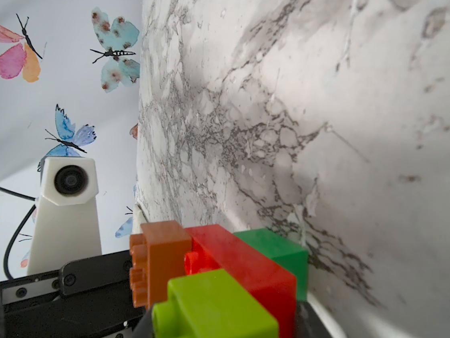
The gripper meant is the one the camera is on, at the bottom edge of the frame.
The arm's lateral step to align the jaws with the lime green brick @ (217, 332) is 0.002 metres left.
